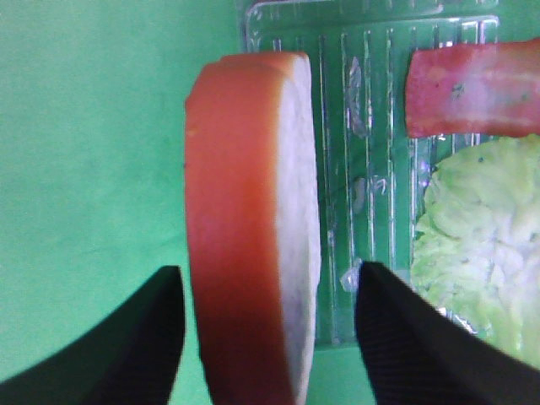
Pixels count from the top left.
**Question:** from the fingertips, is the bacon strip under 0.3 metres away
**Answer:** Yes

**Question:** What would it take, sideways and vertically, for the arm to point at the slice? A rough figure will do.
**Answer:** 0.00 metres left, 0.04 metres up

